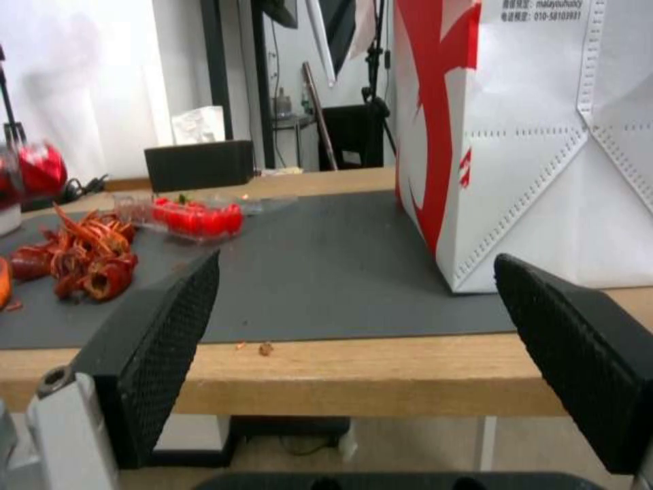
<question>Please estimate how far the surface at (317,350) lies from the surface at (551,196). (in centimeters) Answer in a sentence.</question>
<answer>As the crow flies, the surface at (317,350) to the surface at (551,196) is 18.6 cm.</answer>
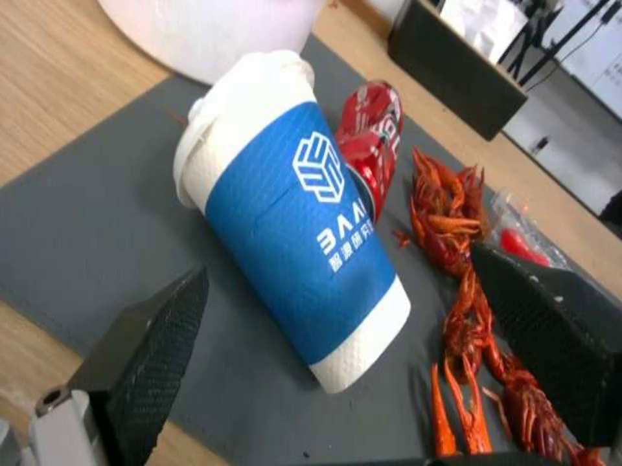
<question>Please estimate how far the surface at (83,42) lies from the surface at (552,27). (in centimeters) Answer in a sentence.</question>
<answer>As the crow flies, the surface at (83,42) to the surface at (552,27) is 265.0 cm.</answer>
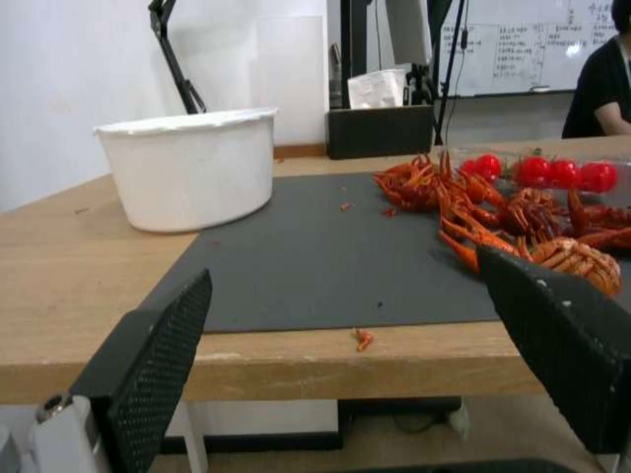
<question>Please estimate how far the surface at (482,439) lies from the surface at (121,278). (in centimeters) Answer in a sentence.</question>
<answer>As the crow flies, the surface at (482,439) to the surface at (121,278) is 112.1 cm.</answer>
